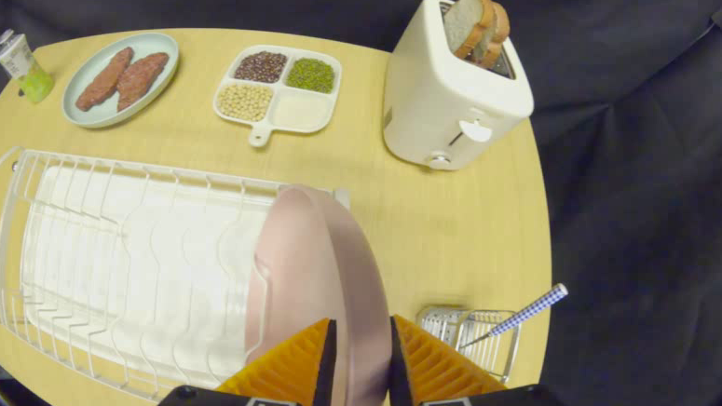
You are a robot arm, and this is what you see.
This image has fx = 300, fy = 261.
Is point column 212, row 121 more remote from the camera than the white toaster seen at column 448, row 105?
Yep.
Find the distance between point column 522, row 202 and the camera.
0.429 m.
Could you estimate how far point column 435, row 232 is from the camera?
0.374 m.
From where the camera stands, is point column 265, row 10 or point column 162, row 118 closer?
Point column 162, row 118.
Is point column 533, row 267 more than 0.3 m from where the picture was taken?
Yep.
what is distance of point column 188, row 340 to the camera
0.250 m.
